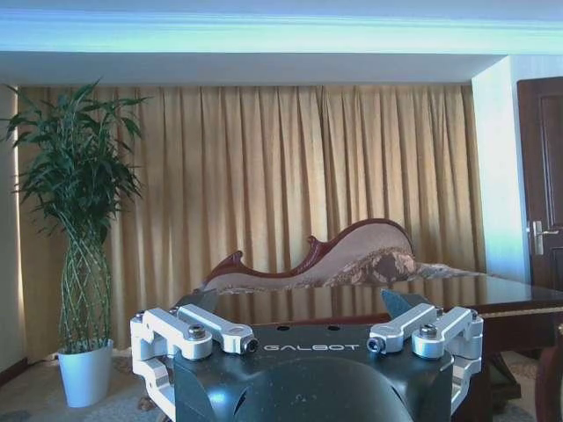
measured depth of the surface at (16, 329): 9 feet
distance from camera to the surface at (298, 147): 11 feet
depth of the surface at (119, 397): 7 feet
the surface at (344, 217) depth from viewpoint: 11 feet
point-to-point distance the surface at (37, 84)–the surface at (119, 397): 8 feet
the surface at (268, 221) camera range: 10 feet
